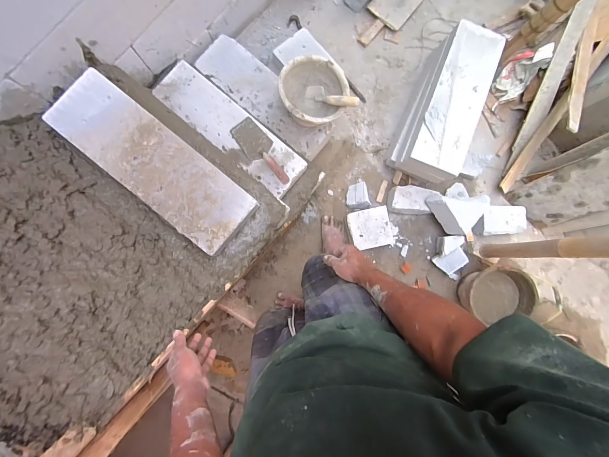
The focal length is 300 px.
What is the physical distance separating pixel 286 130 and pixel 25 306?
3.341 feet

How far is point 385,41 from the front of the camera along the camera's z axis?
1.53 m

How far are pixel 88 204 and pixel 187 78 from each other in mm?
600

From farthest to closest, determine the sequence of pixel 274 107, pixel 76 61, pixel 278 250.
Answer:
pixel 278 250
pixel 274 107
pixel 76 61

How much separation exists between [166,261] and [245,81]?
84.6cm

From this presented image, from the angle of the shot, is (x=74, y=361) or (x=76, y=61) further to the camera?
(x=76, y=61)

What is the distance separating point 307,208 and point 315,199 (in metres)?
0.07

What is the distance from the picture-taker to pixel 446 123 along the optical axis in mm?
1176

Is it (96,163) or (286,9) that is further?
(286,9)

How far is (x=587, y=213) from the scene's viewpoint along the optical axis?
1315mm

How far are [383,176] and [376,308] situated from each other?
101.2cm

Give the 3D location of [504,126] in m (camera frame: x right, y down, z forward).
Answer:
(1.039, -0.528, 1.540)

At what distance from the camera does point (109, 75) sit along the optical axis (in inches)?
36.82

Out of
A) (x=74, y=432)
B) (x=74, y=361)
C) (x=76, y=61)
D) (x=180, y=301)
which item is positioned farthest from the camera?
(x=76, y=61)

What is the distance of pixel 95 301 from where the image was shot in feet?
2.28

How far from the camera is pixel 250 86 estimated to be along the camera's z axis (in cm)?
126.8

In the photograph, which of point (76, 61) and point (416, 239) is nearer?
point (76, 61)

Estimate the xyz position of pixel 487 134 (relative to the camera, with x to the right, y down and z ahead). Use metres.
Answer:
(0.960, -0.493, 1.555)

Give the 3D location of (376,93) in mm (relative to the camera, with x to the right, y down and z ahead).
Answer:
(366, -690, 1513)

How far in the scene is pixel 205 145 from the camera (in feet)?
3.07

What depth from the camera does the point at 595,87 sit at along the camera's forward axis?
1.39m

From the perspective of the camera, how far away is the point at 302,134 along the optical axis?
128.8 centimetres

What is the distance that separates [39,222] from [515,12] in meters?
2.32
